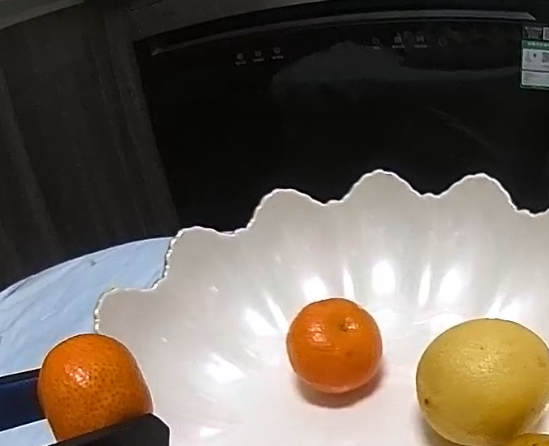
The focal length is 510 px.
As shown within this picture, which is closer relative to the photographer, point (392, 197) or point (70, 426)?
point (70, 426)

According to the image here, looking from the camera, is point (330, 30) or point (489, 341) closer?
point (489, 341)

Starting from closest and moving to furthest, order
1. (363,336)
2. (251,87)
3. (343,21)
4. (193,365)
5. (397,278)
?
(363,336) → (193,365) → (397,278) → (343,21) → (251,87)

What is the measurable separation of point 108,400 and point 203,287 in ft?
0.485

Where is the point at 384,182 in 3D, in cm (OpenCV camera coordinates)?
(6.6, -2.6, 30.9)

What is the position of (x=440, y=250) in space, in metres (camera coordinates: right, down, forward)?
(0.097, 0.015, 0.290)

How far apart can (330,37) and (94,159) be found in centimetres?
37.8

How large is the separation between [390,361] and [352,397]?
0.101 feet

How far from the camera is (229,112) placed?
0.751 m

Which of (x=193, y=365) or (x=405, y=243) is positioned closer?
(x=193, y=365)

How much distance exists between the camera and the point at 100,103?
75.1cm

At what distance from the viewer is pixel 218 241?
30.3 cm

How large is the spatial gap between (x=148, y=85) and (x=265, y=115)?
0.658 feet

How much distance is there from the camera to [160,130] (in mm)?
804

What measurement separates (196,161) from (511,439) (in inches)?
27.79

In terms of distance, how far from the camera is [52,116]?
656 mm

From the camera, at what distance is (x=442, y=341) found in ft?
0.630

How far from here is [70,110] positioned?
0.689 metres

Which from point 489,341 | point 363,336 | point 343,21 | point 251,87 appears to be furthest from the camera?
point 251,87

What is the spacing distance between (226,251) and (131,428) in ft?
0.554

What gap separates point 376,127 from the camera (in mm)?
687

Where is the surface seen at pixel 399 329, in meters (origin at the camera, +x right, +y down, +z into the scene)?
(0.070, 0.060, 0.276)

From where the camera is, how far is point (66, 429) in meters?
0.140
